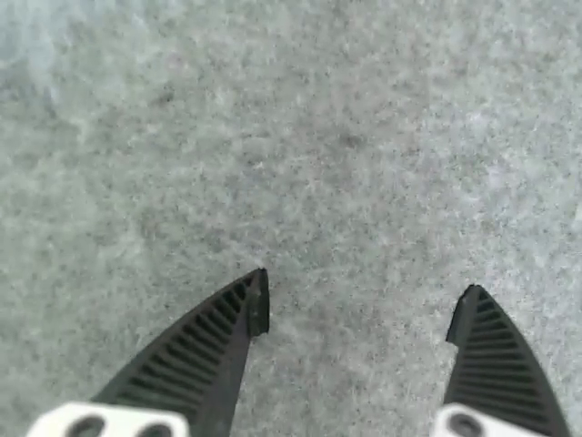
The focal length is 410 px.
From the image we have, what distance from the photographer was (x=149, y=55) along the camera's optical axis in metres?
0.139

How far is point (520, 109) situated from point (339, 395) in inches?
5.31

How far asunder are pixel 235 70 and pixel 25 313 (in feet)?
0.338

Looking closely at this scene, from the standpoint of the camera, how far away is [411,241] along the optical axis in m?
0.157

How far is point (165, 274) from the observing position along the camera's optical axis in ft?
0.445

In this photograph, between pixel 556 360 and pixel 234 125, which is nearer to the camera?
pixel 234 125

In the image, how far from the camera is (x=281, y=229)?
5.75 inches

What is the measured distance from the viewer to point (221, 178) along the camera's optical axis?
0.142 metres

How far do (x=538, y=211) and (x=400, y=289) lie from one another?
0.068m

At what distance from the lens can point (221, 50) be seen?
14.5 cm

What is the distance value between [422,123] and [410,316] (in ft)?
0.243

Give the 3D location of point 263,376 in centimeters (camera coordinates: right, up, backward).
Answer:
(-0.8, -5.5, -14.0)

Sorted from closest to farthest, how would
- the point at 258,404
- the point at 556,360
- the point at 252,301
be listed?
the point at 252,301 < the point at 258,404 < the point at 556,360

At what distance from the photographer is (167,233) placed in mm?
137

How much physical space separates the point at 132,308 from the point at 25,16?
9.9 cm

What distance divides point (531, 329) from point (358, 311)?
7.4 cm

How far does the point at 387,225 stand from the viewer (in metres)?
0.155

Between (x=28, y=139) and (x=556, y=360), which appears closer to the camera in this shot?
(x=28, y=139)

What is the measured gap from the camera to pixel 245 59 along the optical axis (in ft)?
0.482

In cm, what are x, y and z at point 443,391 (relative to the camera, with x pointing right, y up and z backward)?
(5.8, -6.6, -15.5)

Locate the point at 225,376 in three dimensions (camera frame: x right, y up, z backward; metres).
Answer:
(-0.014, -0.036, -0.092)

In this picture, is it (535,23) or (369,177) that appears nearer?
(369,177)

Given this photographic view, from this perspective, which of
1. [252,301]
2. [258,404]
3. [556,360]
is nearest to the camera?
[252,301]
